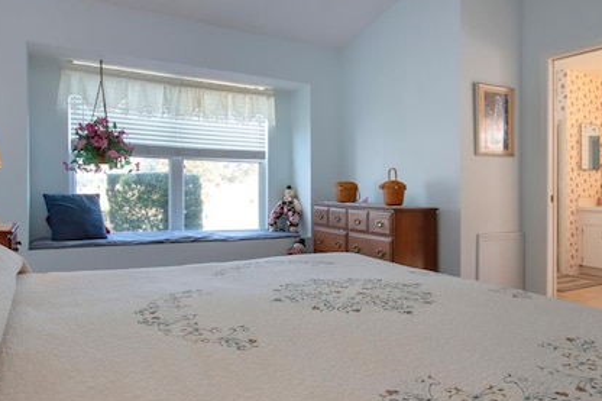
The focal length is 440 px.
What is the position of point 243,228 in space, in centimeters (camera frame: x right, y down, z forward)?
(-62, 28, 462)

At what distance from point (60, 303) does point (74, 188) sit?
9.55 feet

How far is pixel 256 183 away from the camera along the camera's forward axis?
4.68m

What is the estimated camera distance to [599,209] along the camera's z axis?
510cm

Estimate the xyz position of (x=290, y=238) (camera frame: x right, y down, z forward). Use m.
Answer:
(-0.12, 0.36, 4.26)

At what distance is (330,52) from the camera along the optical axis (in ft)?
14.8

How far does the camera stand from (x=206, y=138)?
4.34 meters

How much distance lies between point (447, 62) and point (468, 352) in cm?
306

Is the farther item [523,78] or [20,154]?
[523,78]

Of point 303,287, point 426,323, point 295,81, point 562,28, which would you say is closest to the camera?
point 426,323

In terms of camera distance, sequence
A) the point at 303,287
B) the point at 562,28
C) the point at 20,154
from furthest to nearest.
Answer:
the point at 562,28
the point at 20,154
the point at 303,287

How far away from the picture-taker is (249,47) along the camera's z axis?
394 centimetres

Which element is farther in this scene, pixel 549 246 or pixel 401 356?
pixel 549 246

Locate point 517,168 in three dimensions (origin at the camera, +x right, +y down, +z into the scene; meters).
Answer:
(1.80, -0.28, 3.81)

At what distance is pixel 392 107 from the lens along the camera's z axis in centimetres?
397

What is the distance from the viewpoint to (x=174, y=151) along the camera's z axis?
13.6 ft

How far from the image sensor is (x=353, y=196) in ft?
13.7

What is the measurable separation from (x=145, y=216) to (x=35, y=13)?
1892 millimetres

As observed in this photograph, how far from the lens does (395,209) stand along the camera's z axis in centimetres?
338

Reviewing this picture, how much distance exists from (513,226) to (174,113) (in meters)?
3.14

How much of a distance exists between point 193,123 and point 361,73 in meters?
1.73

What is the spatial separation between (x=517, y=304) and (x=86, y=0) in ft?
11.2

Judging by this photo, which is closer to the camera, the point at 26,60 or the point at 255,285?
the point at 255,285
